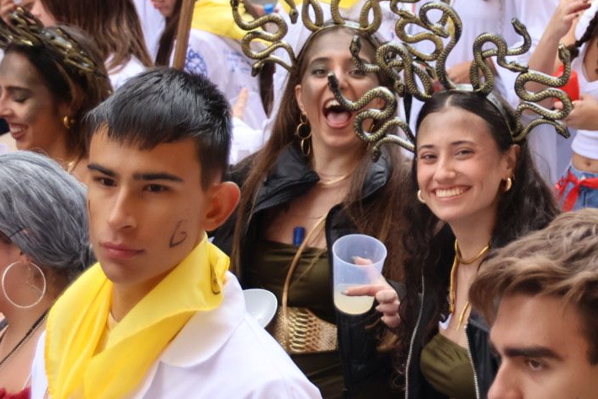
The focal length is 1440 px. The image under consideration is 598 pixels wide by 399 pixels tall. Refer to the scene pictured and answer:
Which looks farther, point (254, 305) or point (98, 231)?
point (254, 305)

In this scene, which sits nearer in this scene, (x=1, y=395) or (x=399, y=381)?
(x=1, y=395)

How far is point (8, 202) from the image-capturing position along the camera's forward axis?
11.6 ft

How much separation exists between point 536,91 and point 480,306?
187 cm

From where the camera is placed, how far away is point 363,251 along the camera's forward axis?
3959 millimetres

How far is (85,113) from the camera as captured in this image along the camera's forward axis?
5025mm

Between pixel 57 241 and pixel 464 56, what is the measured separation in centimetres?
359

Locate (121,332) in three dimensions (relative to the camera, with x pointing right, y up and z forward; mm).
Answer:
(-328, -246, 2728)

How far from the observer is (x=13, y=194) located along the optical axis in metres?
3.54

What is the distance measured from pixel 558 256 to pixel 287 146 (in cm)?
208

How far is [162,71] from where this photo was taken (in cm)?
301

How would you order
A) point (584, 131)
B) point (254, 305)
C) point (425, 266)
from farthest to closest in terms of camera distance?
1. point (584, 131)
2. point (425, 266)
3. point (254, 305)

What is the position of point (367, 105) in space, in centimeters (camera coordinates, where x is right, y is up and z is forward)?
(19, 26, 403)

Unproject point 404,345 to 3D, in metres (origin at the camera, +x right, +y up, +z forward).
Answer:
(0.29, -0.40, 3.97)

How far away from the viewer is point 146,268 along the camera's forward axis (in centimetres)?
279

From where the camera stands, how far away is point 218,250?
2.91 meters

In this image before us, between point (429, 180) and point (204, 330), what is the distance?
1123mm

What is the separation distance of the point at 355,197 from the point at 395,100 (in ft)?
1.18

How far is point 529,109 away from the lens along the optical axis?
3715 mm

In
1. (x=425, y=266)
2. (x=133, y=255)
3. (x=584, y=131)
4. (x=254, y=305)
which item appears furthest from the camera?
(x=584, y=131)

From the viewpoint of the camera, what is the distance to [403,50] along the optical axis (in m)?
3.90

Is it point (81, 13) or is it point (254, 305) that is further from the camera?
point (81, 13)

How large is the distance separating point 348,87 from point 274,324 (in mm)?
748
